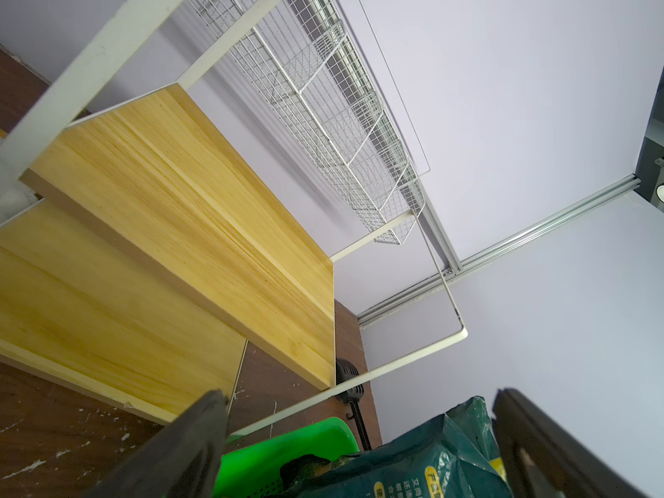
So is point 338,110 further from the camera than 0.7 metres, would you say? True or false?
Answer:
False.
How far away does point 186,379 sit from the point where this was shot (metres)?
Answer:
~0.358 metres.
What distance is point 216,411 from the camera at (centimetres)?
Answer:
~9.3 centimetres.
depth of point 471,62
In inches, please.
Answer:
~19.4 inches.
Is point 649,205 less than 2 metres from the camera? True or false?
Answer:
True.
